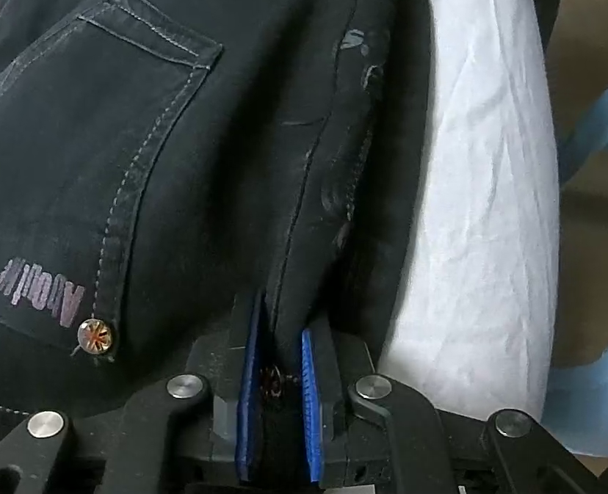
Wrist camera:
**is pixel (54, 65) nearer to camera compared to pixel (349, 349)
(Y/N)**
N

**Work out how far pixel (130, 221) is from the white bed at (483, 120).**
Between pixel (130, 221) and the white bed at (483, 120), the distance is 10.9 centimetres.

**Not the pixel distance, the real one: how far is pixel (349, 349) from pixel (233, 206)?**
From pixel (349, 349) to pixel (233, 206) it is 5.6 centimetres.

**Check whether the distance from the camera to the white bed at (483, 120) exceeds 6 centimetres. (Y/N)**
Y

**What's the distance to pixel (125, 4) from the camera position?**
The camera's distance to pixel (125, 4) comes out to 15.4 centimetres.

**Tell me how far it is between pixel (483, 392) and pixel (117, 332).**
The straight-line distance between pixel (483, 392) and pixel (117, 332) is 10.1 centimetres.

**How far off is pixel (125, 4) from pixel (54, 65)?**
The distance from pixel (54, 65) to pixel (125, 4) is 3.8 centimetres.

